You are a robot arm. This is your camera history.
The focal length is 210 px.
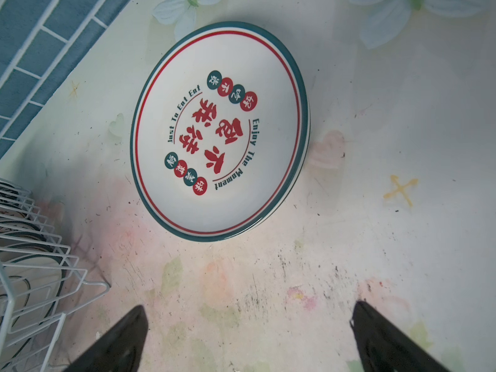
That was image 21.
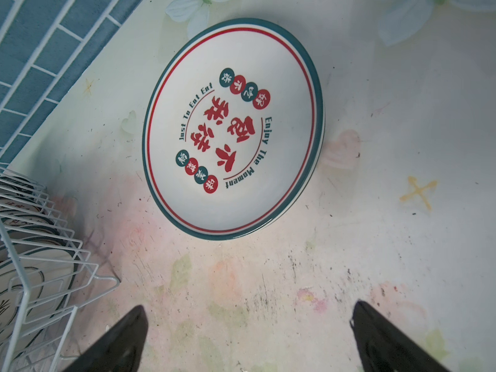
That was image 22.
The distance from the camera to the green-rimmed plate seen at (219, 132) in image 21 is twenty-two centimetres.
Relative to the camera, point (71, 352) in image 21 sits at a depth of thirty-two centimetres.
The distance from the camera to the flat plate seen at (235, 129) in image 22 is twenty-two centimetres.
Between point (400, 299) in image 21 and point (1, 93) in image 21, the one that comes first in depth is point (400, 299) in image 21.
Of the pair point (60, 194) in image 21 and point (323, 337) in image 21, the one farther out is point (60, 194) in image 21.
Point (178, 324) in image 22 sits twenty-five centimetres from the camera.
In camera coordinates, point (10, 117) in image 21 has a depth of forty-three centimetres.
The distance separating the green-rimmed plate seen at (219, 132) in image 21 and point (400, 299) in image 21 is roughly twenty-one centimetres.
